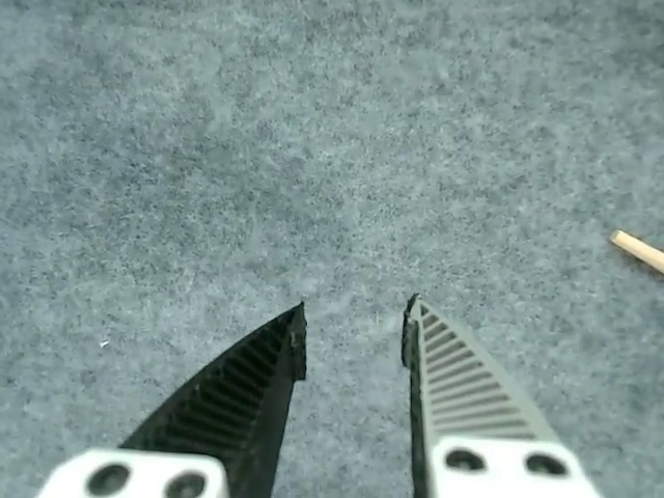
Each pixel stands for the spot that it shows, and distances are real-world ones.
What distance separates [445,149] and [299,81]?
5.5cm

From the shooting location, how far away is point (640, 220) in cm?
15.6

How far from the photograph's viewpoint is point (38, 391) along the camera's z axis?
178 mm

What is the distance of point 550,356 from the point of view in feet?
0.531

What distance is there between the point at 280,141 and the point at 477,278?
83 mm

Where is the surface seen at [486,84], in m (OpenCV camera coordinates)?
(0.052, -0.054, 0.156)

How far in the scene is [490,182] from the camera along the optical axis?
15.9 cm

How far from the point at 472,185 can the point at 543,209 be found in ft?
0.081

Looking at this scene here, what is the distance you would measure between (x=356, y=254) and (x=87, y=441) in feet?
0.404

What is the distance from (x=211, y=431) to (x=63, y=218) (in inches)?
4.85

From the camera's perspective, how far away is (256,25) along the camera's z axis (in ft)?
0.528

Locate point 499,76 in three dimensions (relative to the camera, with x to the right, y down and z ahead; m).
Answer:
(0.056, -0.057, 0.155)

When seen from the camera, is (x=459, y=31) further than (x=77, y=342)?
No

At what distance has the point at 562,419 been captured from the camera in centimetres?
16.3

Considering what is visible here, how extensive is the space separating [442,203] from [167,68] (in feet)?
0.350

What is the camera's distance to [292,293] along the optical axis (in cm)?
16.7

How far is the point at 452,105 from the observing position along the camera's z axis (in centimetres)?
15.7

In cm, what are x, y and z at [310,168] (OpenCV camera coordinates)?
(-0.7, -2.8, 16.3)

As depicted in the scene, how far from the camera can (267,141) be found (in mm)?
164
